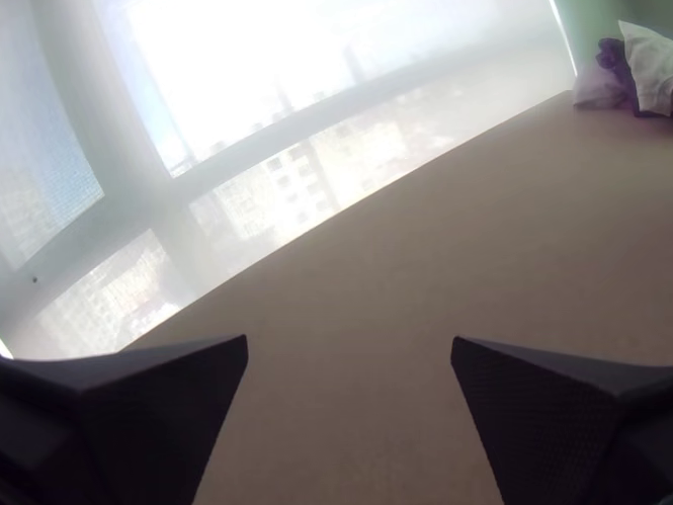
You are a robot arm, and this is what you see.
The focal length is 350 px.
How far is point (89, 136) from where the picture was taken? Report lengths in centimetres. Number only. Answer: 51.6
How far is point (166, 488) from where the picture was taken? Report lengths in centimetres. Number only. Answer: 5.8
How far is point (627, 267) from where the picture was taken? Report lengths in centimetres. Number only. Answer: 18.7
